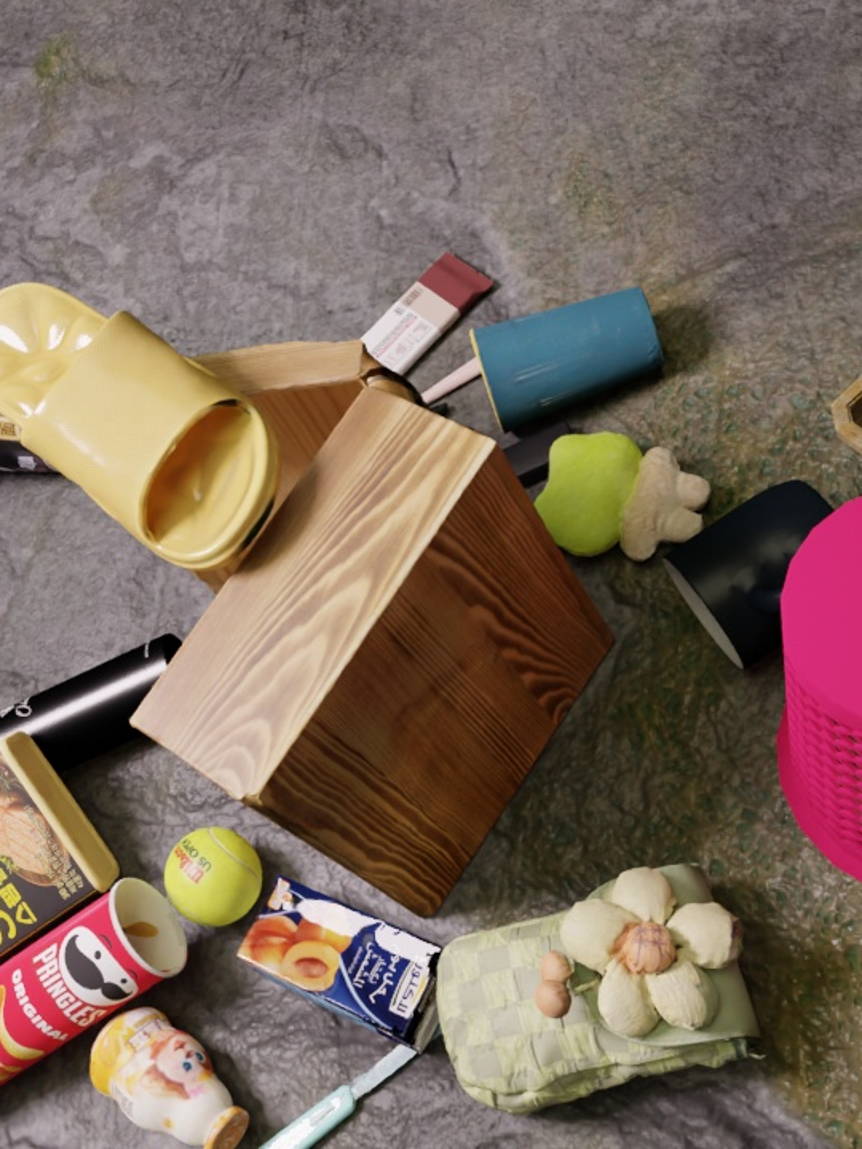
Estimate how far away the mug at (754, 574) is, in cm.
88.3
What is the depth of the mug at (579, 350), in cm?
103.3
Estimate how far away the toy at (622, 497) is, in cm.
98.5
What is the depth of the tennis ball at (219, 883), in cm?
98.2
